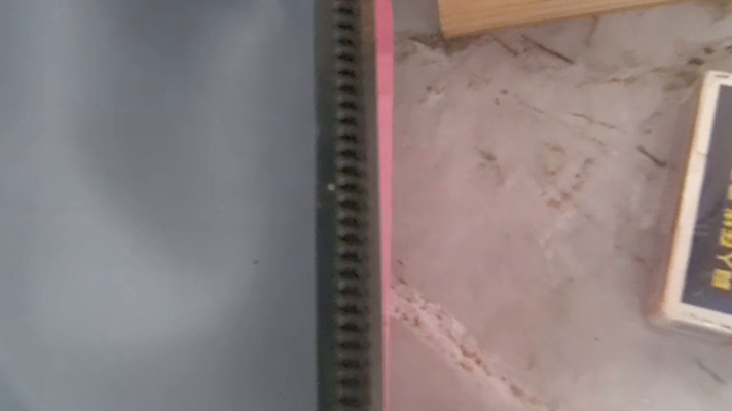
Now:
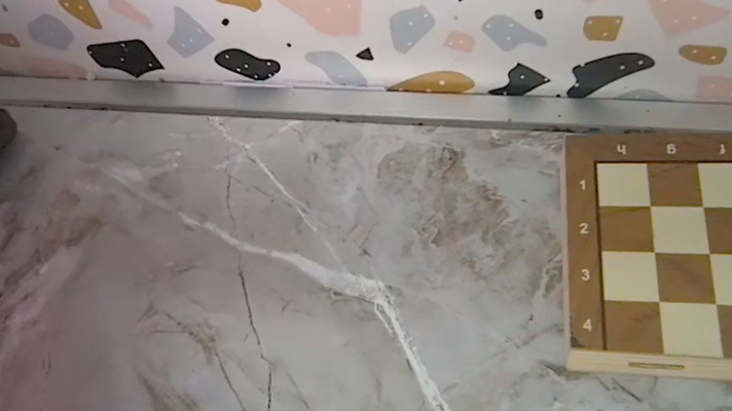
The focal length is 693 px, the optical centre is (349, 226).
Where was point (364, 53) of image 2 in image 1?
out of view
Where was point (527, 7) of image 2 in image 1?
out of view
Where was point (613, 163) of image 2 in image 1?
out of view
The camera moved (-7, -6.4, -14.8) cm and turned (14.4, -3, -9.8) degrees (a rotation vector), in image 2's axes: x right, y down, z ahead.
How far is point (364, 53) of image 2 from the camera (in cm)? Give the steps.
In image 1: out of view, so can't triangulate
Estimated depth ≈ 47.6 cm
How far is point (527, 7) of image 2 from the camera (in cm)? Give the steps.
In image 1: out of view, so can't triangulate
Estimated depth ≈ 41.5 cm
